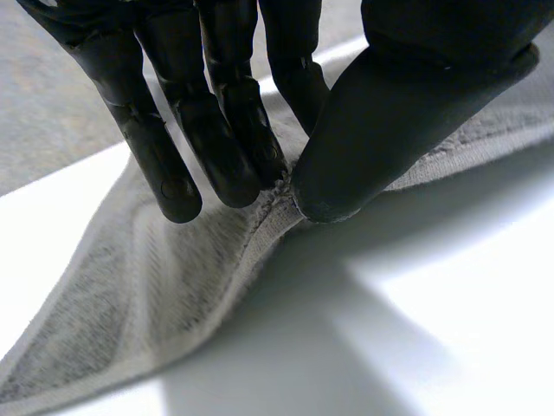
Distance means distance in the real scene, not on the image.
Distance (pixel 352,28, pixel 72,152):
66 centimeters
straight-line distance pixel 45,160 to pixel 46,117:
8 centimeters
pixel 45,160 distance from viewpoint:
60 centimeters
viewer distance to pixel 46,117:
58 centimeters
